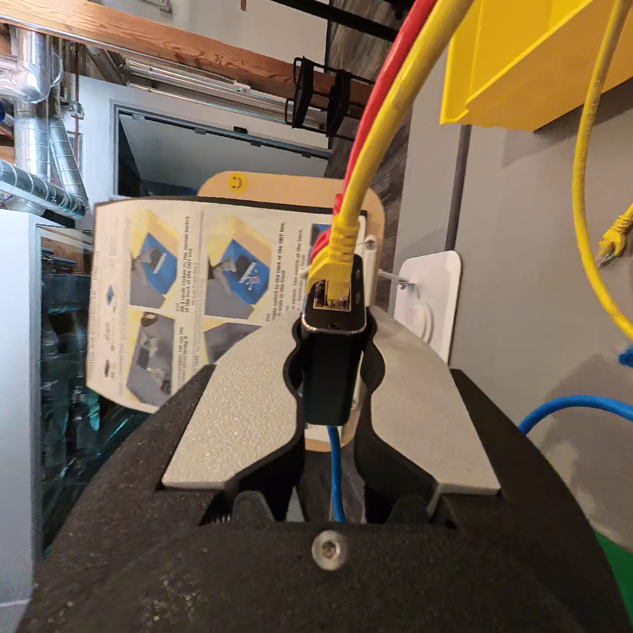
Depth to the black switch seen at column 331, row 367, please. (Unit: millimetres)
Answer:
Depth: 111mm.
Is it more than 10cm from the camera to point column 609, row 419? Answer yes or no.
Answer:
Yes
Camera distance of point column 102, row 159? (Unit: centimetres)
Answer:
Roughly 351.4cm.
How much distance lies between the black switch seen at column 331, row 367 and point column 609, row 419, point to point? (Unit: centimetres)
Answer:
Around 25.6cm.
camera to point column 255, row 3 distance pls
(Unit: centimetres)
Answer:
The camera is 432.0cm from point column 255, row 3.
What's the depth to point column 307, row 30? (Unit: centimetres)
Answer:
Maybe 450.1cm.
